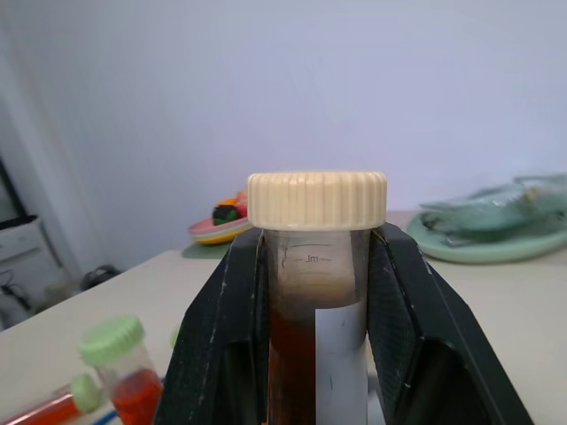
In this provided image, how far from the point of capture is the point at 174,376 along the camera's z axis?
56 millimetres

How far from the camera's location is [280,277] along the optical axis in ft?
0.266

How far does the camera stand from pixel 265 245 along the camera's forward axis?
84mm

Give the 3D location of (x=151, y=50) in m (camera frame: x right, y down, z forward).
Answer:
(-0.311, -0.389, 0.863)

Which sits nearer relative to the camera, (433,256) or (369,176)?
(369,176)

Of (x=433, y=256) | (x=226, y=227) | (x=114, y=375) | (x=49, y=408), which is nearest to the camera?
(x=114, y=375)

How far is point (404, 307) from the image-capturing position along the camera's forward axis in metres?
0.063

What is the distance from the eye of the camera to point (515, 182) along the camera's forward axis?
18.36 inches

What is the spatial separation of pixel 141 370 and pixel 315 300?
17.2 cm

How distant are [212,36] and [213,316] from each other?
0.806m

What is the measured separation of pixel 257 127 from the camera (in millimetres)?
766

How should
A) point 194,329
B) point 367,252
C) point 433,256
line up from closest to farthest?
1. point 194,329
2. point 367,252
3. point 433,256

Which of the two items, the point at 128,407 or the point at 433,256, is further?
the point at 433,256

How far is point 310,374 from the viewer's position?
0.267 ft

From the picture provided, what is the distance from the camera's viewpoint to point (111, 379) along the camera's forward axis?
0.650ft

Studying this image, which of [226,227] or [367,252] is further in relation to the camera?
[226,227]

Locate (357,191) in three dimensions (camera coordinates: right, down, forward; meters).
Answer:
(0.017, -0.004, 0.074)

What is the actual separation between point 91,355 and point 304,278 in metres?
0.172

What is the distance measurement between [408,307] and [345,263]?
0.019 meters

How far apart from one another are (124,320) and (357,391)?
17.0cm

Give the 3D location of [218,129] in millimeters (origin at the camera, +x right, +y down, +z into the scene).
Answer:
(-140, -186, 824)

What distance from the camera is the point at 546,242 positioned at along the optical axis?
1.193 ft

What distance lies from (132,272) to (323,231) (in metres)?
0.775
